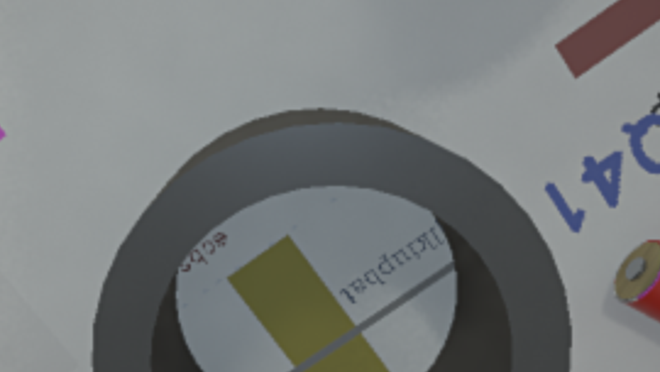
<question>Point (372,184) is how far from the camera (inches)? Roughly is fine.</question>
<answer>About 6 in</answer>
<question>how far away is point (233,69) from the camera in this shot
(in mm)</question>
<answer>About 193 mm</answer>
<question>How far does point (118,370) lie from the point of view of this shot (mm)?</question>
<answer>About 153 mm</answer>
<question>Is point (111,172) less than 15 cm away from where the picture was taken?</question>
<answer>No</answer>
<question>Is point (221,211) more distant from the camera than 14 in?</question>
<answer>No</answer>
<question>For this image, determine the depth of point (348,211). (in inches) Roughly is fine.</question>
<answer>About 8 in</answer>
